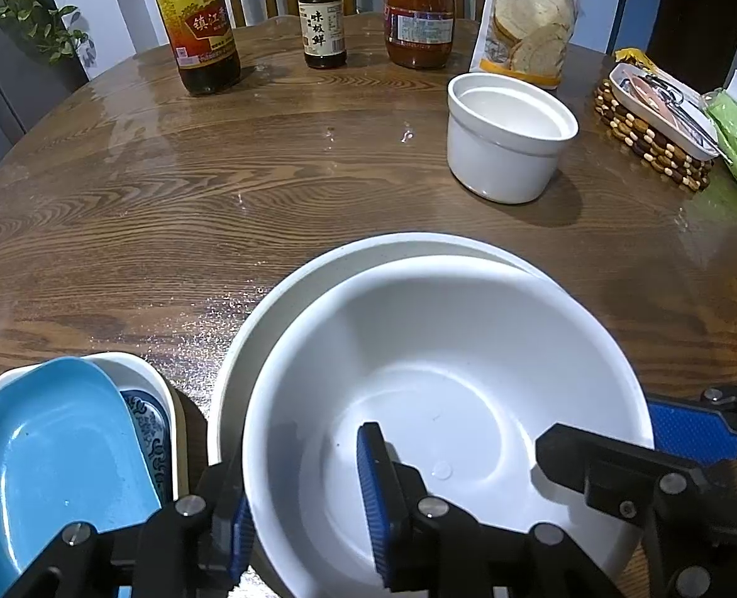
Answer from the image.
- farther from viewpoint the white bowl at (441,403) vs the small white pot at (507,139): the small white pot
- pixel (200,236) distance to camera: 0.220 m
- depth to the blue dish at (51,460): 0.129 m
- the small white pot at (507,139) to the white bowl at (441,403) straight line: 0.146 m
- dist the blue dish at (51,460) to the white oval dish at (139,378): 0.070 m
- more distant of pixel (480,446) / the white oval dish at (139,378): the white oval dish at (139,378)
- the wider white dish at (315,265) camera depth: 0.135 m
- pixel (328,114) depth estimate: 0.295 m
